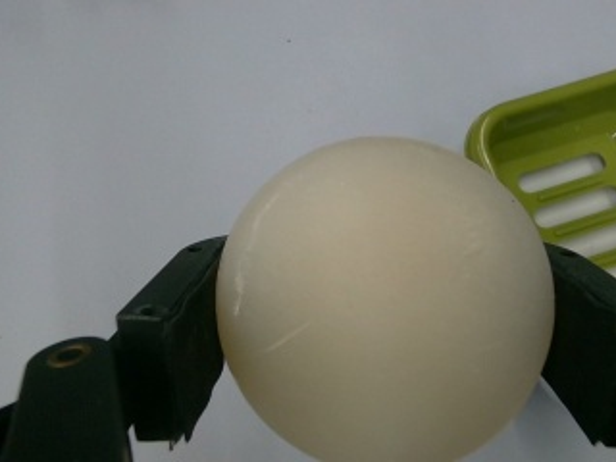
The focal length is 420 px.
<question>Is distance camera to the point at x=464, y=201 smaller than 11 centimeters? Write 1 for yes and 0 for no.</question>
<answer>1</answer>
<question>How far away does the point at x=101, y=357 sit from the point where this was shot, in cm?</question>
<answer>It's roughly 6.5 centimeters from the lens.</answer>
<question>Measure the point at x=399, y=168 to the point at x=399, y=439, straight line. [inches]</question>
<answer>It comes to 1.9 inches.</answer>
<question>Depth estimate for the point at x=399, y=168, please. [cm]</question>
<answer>Around 7.5 centimeters.</answer>
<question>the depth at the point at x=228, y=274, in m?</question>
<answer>It's 0.079 meters away.</answer>
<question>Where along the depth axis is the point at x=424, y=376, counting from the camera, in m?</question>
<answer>It's about 0.072 meters away.</answer>
